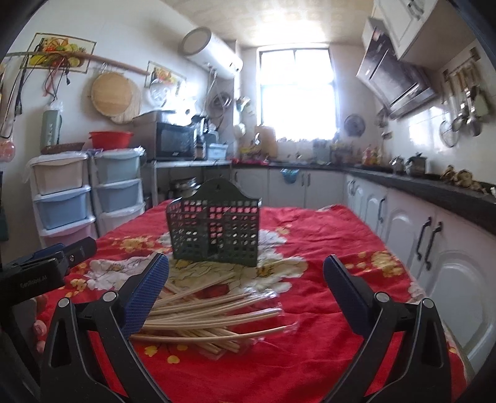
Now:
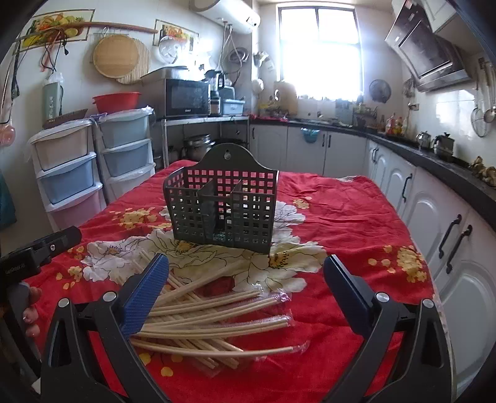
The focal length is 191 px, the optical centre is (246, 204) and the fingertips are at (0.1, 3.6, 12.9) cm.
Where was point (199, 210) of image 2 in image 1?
[196, 231]
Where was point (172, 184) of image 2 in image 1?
[173, 210]
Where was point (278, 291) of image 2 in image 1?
[267, 291]
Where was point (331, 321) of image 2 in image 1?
[317, 310]
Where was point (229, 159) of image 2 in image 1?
[219, 191]
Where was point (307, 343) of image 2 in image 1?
[297, 323]
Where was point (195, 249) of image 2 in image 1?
[193, 265]
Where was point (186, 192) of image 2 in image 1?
[184, 217]
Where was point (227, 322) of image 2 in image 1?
[224, 315]
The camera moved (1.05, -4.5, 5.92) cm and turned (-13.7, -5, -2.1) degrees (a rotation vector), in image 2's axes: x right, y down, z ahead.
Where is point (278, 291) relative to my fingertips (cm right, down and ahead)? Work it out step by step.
Match in image 1: (267, 291)
Lens distortion: small
Without the rotation = (267, 291) rotated by (13.7, 5, 2.1) degrees = (280, 242)
Parallax in y = 242 - 291 = -49 px
Pixels from centre = 242 - 204 = 38 px
Depth = (focal length × move down - pixels from centre × move ahead) / parallax = (191 × (-4.5) - 38 × 5.92) / (-49) = (-859.5 - 224.96) / (-49) = -1084.46 / (-49) = 22.1 cm
Right of the camera ≈ 4.0 cm
Down from the camera ≈ 11.1 cm
Offset = (right, down, depth) - fingertips = (4.0, 11.1, 22.1) - (0.1, 3.6, 12.9) = (3.9, 7.5, 9.2) cm
If I closed now, would that point be between the fingertips? no
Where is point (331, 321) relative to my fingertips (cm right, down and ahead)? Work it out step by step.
Match in image 1: (317, 310)
Lens distortion: too large to triangulate
Depth ≈ 17.8 cm
Right of the camera ≈ 10.2 cm
Down from the camera ≈ 13.9 cm
Offset = (right, down, depth) - fingertips = (10.2, 13.9, 17.8) - (0.1, 3.6, 12.9) = (10.1, 10.3, 4.9) cm
If I closed now, would that point be between the fingertips? no
